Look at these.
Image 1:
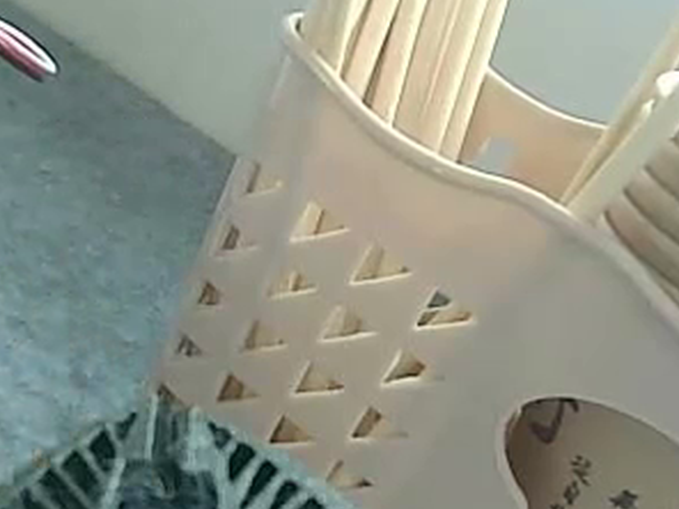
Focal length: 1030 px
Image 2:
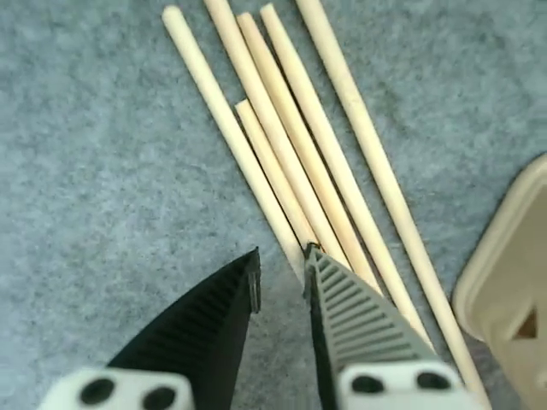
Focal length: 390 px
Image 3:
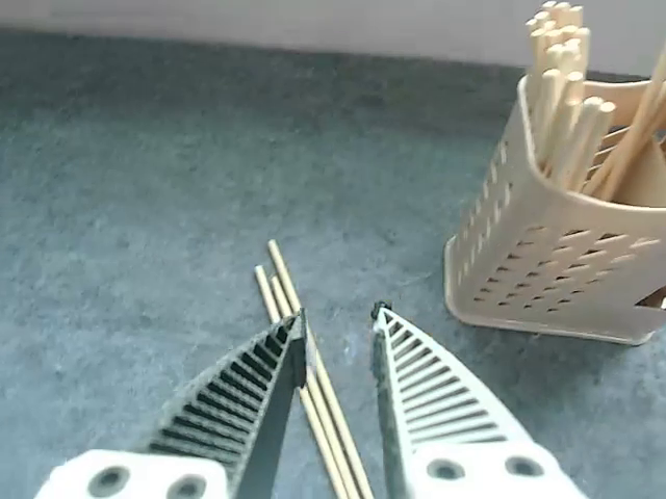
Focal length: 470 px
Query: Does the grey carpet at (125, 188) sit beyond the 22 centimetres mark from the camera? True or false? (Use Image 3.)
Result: true
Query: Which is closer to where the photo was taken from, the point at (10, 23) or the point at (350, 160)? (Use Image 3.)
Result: the point at (350, 160)
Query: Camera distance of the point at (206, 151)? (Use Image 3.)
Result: 39.2 centimetres
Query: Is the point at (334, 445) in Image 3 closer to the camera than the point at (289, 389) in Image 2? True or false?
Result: false
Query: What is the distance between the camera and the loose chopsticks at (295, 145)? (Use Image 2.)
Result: 11.8 centimetres
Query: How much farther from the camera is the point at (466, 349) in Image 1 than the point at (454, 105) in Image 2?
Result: 8.8 centimetres
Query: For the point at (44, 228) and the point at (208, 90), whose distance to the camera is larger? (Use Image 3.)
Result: the point at (208, 90)
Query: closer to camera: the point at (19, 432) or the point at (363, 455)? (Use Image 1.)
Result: the point at (363, 455)
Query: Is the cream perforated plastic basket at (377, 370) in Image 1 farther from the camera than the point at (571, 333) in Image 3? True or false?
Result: false
